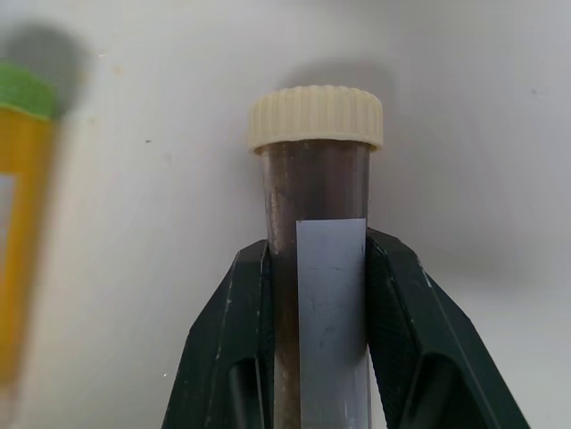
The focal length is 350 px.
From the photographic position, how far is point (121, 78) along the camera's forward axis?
0.362 feet

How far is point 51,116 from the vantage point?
103mm

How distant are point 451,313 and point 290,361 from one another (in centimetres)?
3.8

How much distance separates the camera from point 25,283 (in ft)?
0.348

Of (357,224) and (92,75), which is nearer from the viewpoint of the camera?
(357,224)

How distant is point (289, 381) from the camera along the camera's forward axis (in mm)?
83

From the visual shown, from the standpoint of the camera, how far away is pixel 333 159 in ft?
0.255

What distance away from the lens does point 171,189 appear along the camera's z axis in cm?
10.9

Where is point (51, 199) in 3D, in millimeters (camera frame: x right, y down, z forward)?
(-72, -5, 110)

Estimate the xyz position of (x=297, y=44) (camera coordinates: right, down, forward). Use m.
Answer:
(0.005, -0.051, 0.105)

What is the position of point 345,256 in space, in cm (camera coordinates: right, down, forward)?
(1.4, 0.9, 7.9)

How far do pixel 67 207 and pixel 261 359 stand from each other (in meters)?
0.087

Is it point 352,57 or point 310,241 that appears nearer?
point 310,241

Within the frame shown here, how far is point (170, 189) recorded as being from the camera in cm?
10.9

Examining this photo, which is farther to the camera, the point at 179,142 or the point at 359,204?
the point at 179,142

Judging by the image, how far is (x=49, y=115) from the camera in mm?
101

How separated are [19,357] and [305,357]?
92 mm

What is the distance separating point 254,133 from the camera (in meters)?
0.082

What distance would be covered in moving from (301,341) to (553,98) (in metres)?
0.100

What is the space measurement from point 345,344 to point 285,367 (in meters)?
0.015
